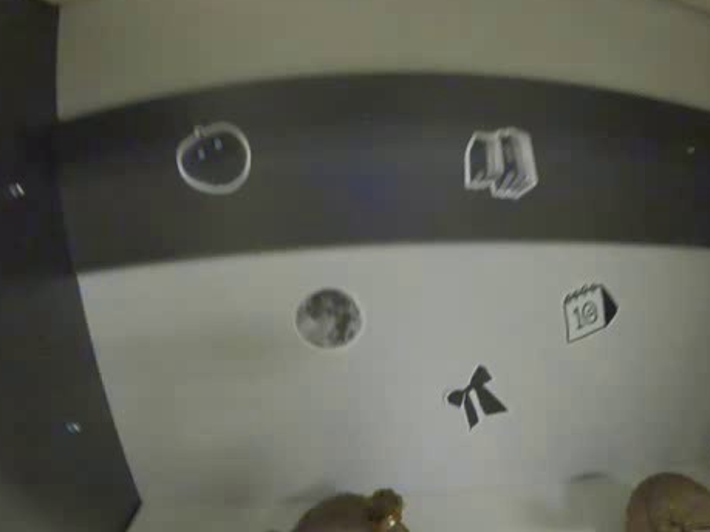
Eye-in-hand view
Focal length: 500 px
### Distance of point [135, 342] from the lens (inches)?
I'd say 11.1 in.

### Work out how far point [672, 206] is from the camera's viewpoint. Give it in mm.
About 289 mm from the camera.

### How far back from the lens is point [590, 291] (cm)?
Roughly 29.6 cm from the viewpoint.

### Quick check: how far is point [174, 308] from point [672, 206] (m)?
I'd say 0.333 m.

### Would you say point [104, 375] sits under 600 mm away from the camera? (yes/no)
yes

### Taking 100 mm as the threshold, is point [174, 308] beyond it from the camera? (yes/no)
yes

